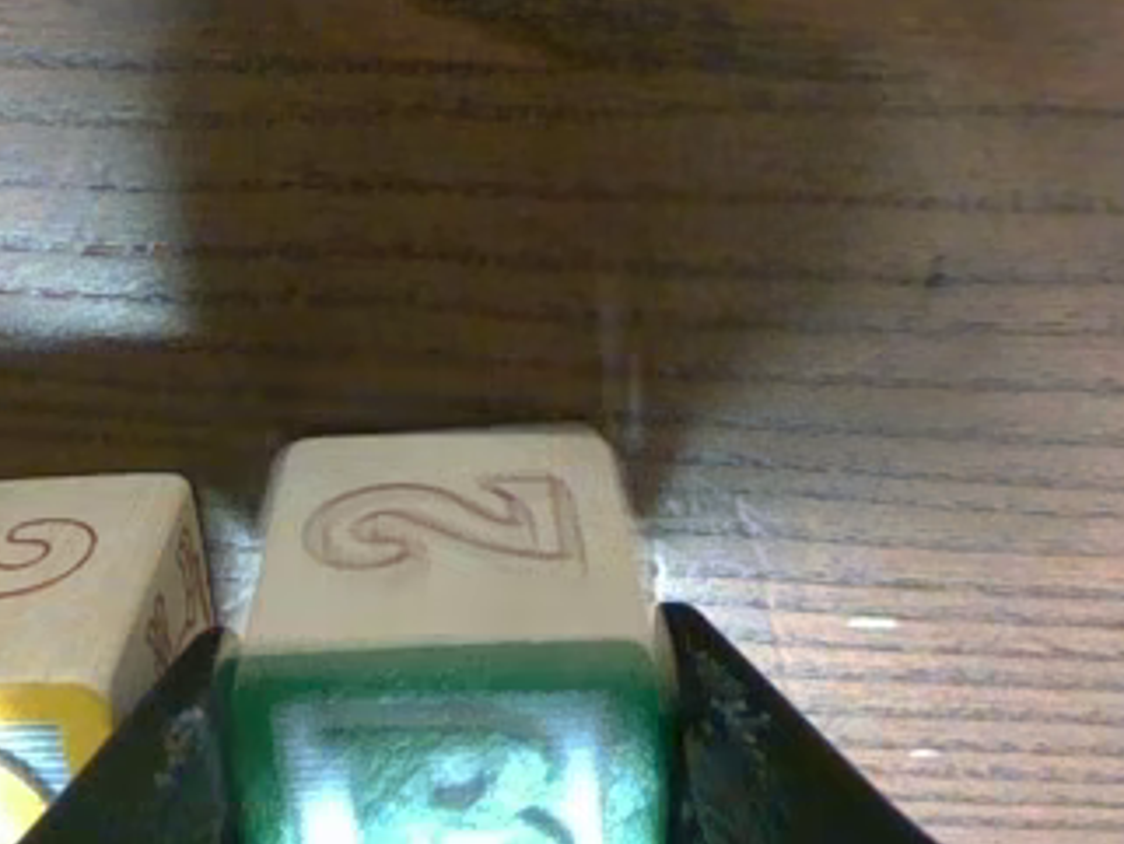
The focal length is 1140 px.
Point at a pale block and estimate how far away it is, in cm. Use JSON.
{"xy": [8, 607], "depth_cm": 8.7}
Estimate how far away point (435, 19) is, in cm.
9.2
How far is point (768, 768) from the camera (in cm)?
6.7
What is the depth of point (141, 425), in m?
0.10
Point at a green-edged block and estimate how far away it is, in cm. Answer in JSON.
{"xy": [446, 768], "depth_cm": 7.6}
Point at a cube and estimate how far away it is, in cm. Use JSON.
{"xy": [446, 691], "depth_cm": 7.5}
